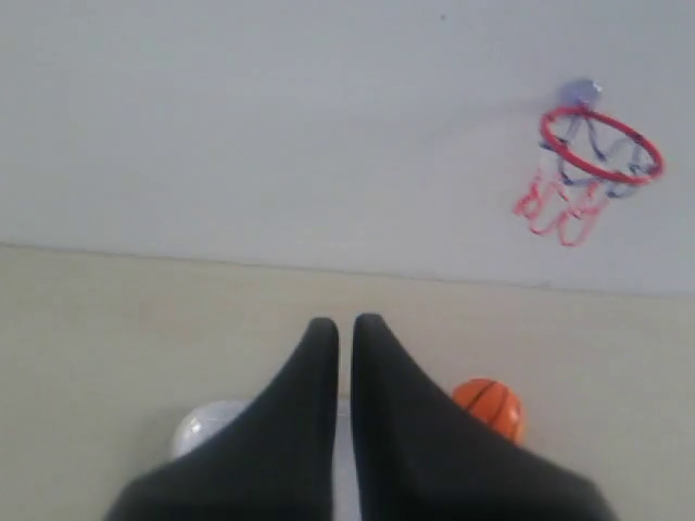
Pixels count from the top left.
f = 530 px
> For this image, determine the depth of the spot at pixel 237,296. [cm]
53.5
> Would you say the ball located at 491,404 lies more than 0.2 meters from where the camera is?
Yes
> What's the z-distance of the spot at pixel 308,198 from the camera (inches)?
20.6
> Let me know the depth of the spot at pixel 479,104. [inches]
18.9
